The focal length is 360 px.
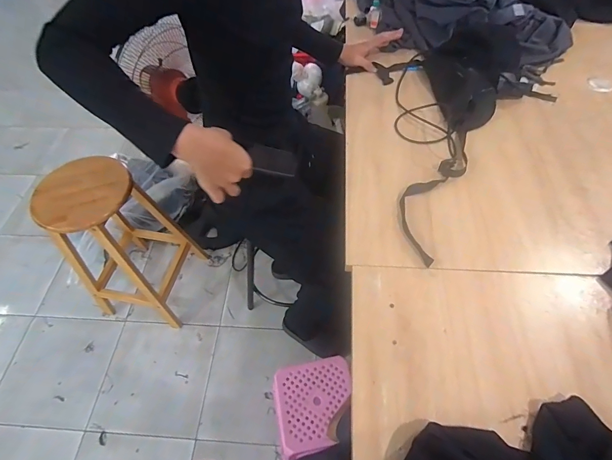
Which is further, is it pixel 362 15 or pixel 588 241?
pixel 362 15

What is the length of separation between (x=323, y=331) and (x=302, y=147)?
0.727 metres

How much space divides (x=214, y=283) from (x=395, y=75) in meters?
1.058

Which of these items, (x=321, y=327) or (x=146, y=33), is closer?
(x=146, y=33)

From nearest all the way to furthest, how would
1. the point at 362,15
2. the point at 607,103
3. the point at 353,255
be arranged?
the point at 353,255, the point at 607,103, the point at 362,15

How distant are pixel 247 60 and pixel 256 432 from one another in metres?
1.141

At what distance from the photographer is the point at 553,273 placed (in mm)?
675

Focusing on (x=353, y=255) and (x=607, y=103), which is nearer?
(x=353, y=255)

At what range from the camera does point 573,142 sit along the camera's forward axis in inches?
33.47

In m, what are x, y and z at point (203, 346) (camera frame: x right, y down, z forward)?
(-0.390, 0.443, 1.356)

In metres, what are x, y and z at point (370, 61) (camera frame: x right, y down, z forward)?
(0.186, -0.485, 1.025)

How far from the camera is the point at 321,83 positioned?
4.423ft

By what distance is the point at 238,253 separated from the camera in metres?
1.596

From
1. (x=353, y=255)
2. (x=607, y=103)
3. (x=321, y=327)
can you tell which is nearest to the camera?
(x=353, y=255)

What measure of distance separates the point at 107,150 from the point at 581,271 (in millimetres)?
2291

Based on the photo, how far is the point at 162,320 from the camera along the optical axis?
1.379 meters

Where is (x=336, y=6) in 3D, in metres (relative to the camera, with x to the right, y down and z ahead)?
(0.129, -0.959, 1.528)

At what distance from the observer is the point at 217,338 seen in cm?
137.5

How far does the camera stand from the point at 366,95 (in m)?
0.971

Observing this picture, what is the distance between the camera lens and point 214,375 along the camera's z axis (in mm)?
1307

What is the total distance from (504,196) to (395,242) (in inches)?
11.12

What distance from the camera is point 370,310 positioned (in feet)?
2.093

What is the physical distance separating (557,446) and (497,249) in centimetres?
34.4
